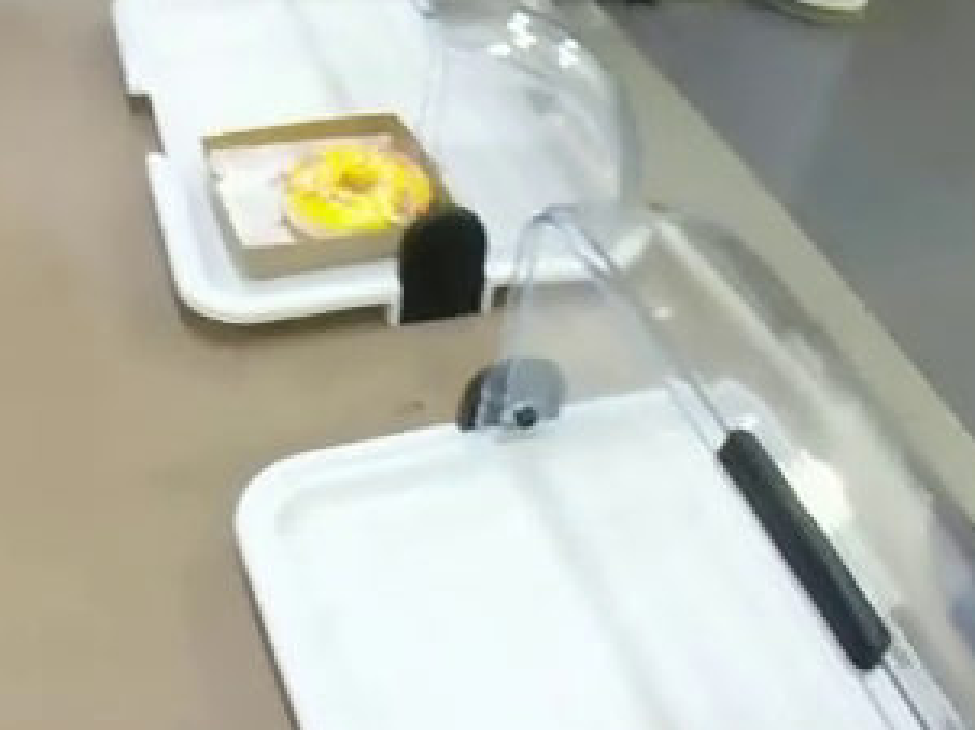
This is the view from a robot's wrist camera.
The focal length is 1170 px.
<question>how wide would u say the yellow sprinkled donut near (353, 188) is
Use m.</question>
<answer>0.093</answer>
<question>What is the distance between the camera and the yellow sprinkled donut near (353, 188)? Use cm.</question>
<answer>73.4</answer>
